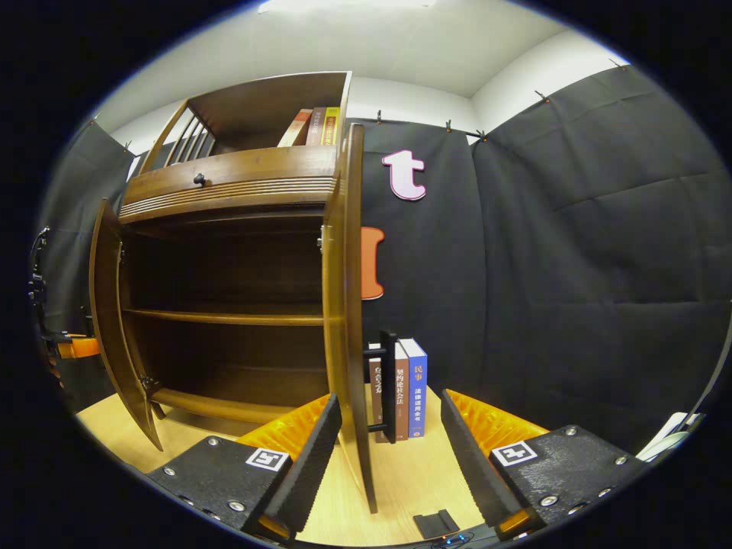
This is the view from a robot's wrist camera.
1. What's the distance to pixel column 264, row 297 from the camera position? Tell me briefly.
The distance from the camera to pixel column 264, row 297 is 0.766 m.
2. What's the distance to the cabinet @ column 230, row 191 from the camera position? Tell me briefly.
The distance from the camera to the cabinet @ column 230, row 191 is 0.414 m.
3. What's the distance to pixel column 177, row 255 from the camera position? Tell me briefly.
The distance from the camera to pixel column 177, row 255 is 0.646 m.
